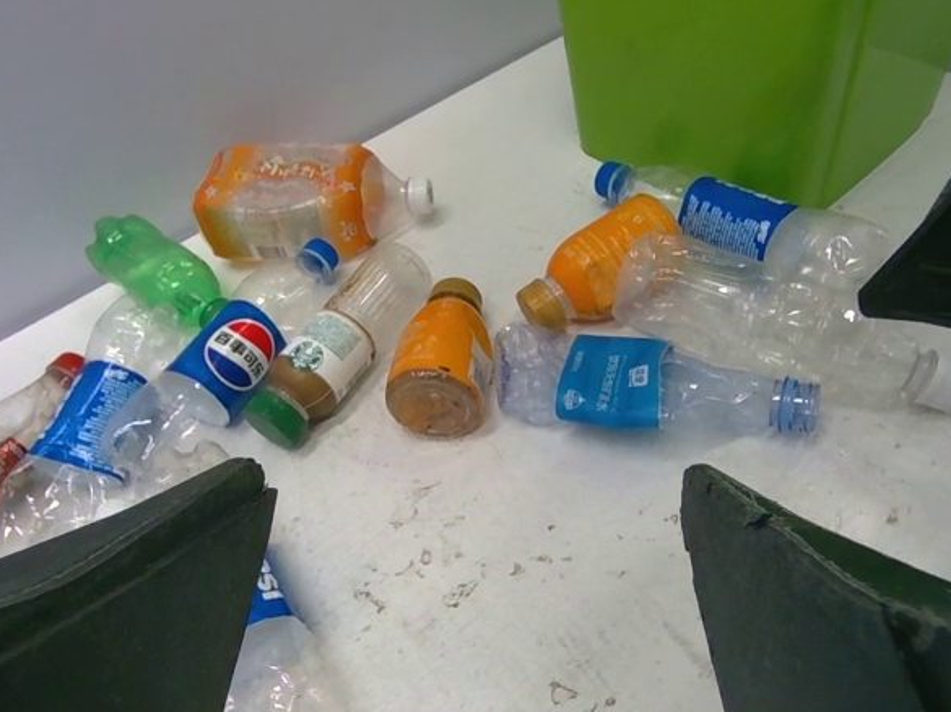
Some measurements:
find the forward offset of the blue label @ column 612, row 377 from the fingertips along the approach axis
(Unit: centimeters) 20.3 centimeters
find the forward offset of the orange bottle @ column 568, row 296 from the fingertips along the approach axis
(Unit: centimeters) 28.2 centimeters
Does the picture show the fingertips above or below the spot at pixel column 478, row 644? Above
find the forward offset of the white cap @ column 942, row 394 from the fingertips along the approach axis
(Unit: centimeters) 17.9 centimeters
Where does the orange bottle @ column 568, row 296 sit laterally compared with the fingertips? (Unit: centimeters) Right: 5.2 centimeters
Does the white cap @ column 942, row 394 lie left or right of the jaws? Right
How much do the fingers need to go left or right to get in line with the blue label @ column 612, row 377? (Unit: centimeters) Right: 7.5 centimeters
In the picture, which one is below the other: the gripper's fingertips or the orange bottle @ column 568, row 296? The gripper's fingertips
